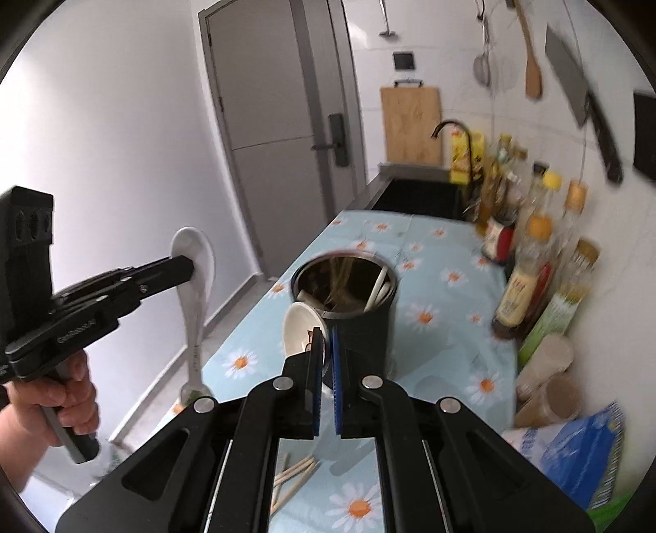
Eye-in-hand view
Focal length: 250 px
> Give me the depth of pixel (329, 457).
23.7 cm.
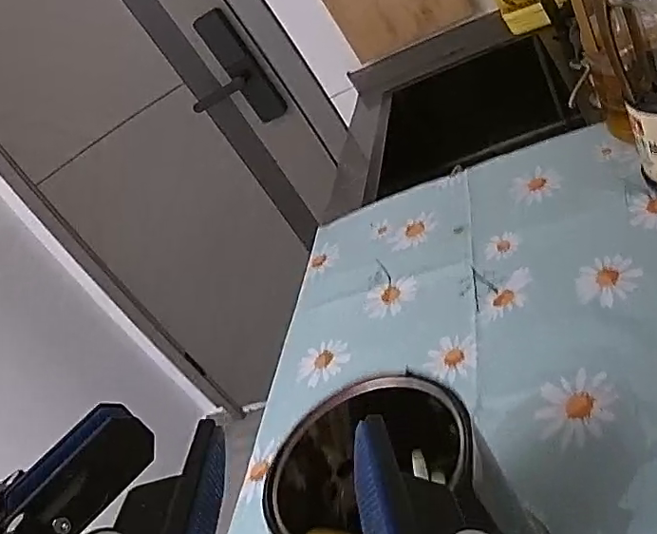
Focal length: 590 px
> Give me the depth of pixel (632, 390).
37.6 cm.
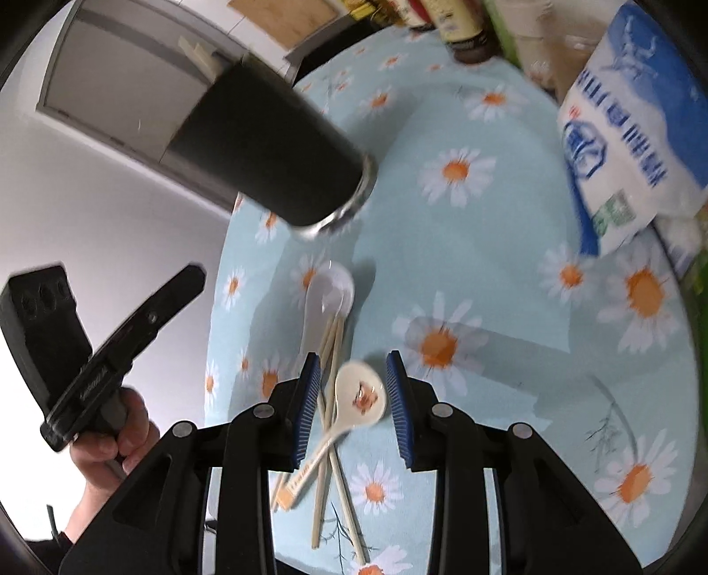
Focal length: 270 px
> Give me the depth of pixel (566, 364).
10.4 cm.
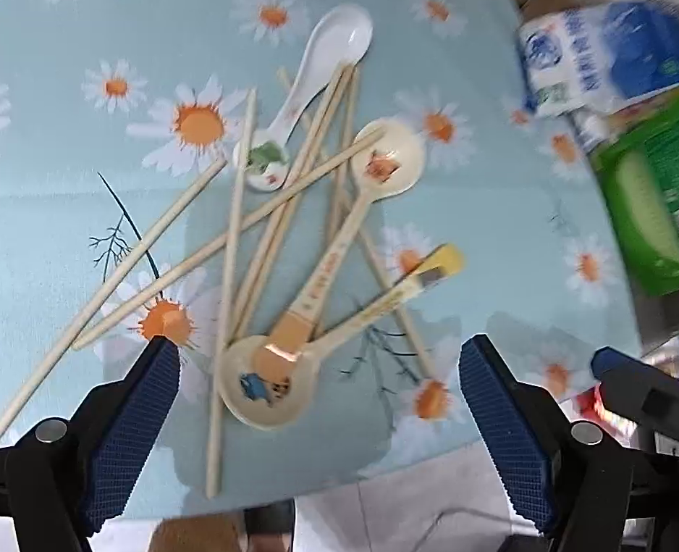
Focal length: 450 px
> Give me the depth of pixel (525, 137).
31.6 cm.
